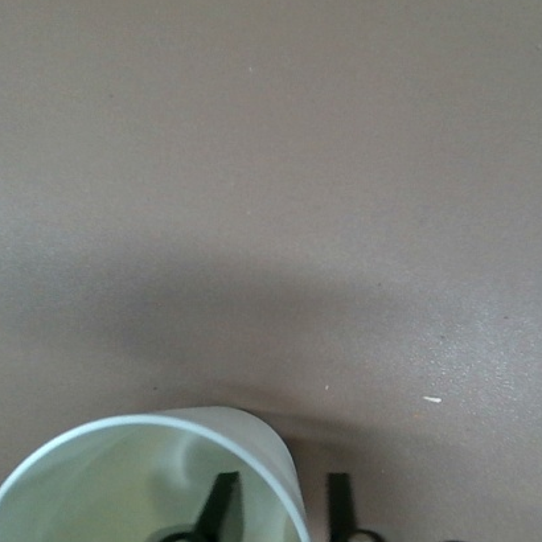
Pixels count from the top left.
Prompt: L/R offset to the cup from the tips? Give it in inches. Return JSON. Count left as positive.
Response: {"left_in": 2}

